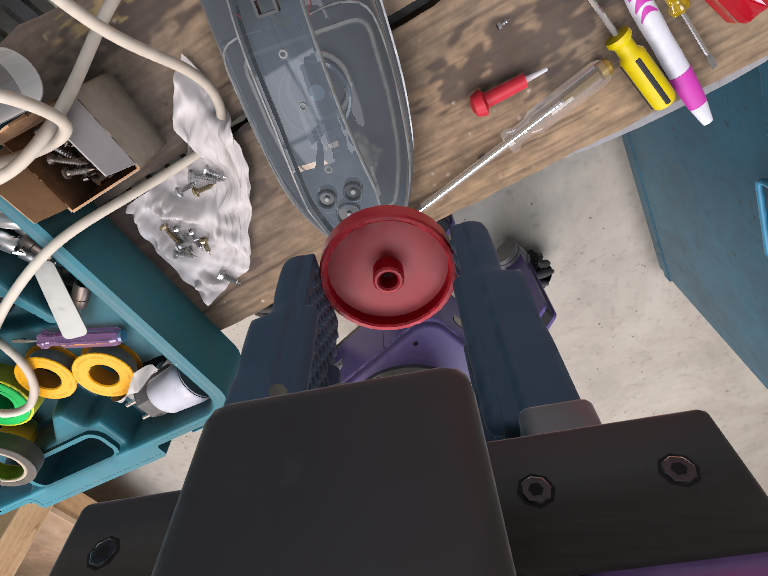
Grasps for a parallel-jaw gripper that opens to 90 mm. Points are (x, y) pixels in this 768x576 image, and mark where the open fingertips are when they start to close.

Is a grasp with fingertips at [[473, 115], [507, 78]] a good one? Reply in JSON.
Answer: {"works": false, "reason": "finger_hits_object"}

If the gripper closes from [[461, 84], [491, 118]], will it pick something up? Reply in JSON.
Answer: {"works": true}

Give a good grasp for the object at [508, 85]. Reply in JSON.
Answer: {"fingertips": [[499, 64], [506, 109]]}

